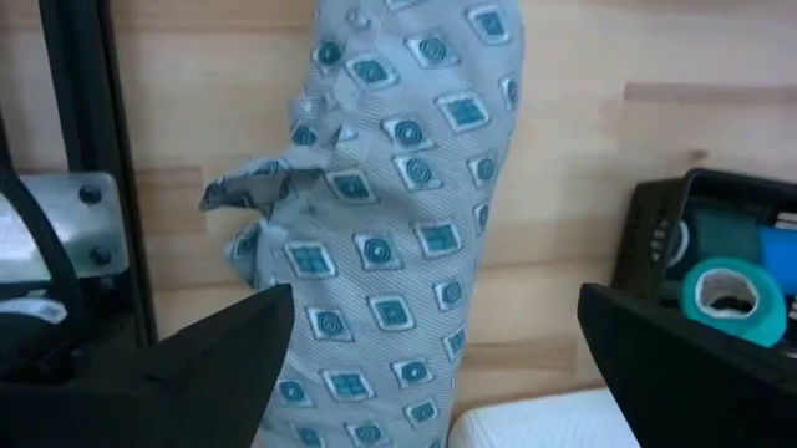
> Is the target, the grey patterned cloth at (371, 194), left or right of where the fingers are?
left
> From what the wrist cam shows, up or down to be dead-on the grey patterned cloth at (371, 194)?
up
> Please report the distance between the lens and the grey patterned cloth at (371, 194). Use inches. Round it. Leave out the unit.
6
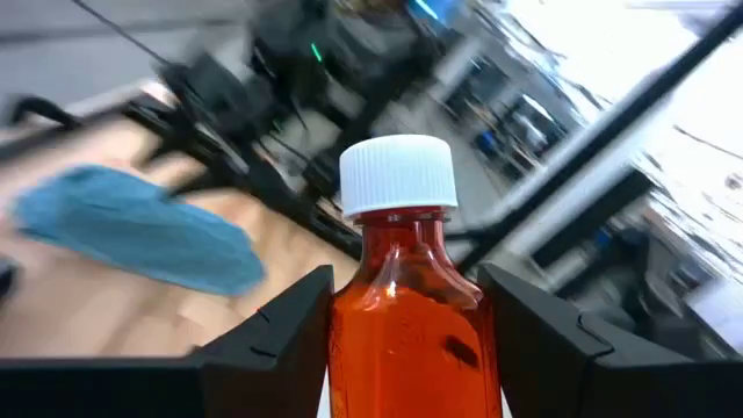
> From what the wrist cam shows, up or down to be dead-on the white cap at (396, 166)?
up
> Please report the distance between the lens and the white cap at (396, 166). Use inches. Round it. Leave out the unit.
3
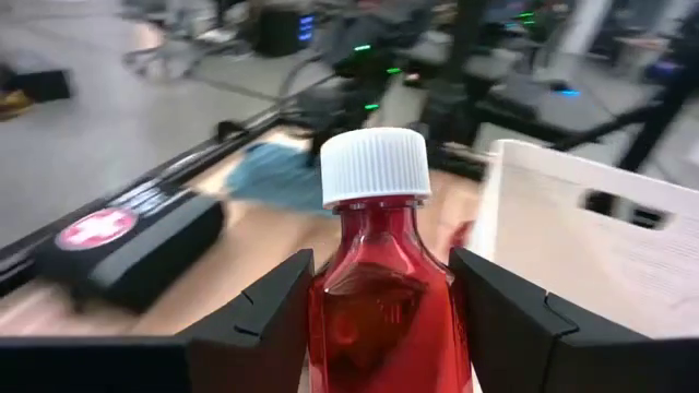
> From what the wrist cam shows, up or down to be dead-on the white cap at (372, 157)?
up
> Please report the distance between the lens and the white cap at (372, 157). Use inches. Round it. Leave out the unit.
3
